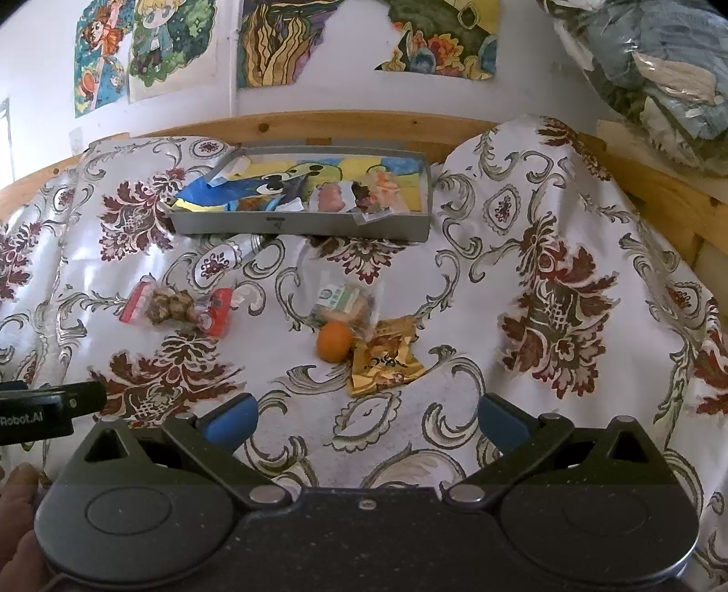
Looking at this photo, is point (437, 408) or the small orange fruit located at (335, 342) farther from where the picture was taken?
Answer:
the small orange fruit located at (335, 342)
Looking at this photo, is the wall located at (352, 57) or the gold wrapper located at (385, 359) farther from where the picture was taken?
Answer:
the wall
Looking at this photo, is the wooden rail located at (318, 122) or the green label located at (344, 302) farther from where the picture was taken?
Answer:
the wooden rail
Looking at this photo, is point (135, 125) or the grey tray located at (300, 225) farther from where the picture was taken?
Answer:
point (135, 125)
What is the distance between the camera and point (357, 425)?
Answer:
~23.5 cm
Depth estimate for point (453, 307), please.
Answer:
~34.4 cm
